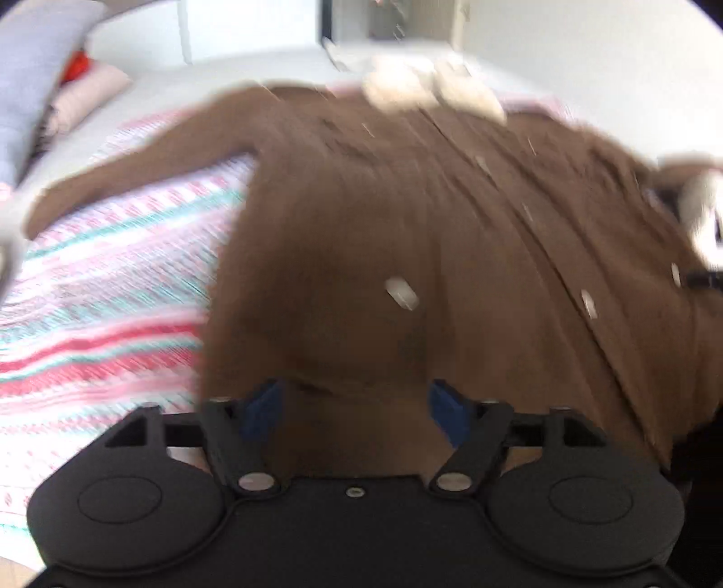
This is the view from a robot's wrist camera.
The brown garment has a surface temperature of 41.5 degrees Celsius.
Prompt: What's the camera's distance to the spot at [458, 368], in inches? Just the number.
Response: 7.1

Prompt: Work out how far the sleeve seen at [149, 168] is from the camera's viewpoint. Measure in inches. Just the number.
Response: 12.6

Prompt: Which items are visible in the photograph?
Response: Brown garment, patterned bedding, pillows, black gripper

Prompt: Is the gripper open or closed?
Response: Open

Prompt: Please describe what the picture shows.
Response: A brown long-sleeved garment is spread out over bedding with a colorful striped pattern, viewed from above a black gripper.

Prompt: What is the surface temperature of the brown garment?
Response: The surface temperature of the brown garment is 41.5 degrees Celsius.

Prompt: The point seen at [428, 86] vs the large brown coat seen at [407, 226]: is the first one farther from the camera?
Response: Yes

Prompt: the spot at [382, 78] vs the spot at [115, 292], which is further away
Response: spot at [382, 78]

